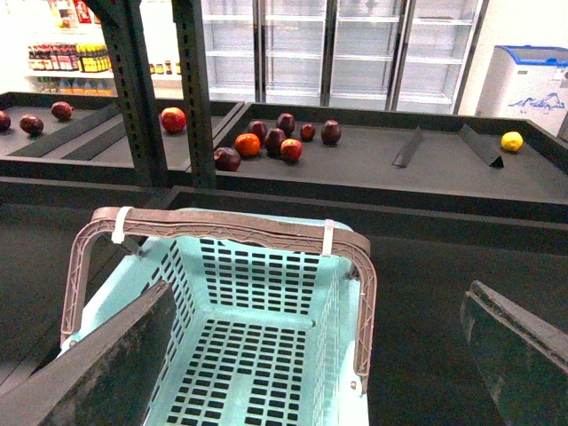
### What depth would a depth sensor at the camera report for the surface at (566, 259)?
I'd say 772 mm.

### Taking depth into account, what's the distance between the surface at (506, 377) and the surface at (103, 316)?
Just about 390 mm.

### What's the 3D distance the surface at (105, 293) to the surface at (128, 82)?
559 mm or so.

### What depth does the camera see the surface at (273, 271) at?
Roughly 569 mm.

### Work out whether the surface at (128, 82) or the surface at (105, 293) is the more distant one.
Looks like the surface at (128, 82).

### Give the 3D distance separating the surface at (46, 130) and the surface at (273, 271).
Best guess: 1382 mm.

### which of the surface at (506, 377) and the surface at (103, 316) does the camera see from farther away
The surface at (103, 316) lies farther out.

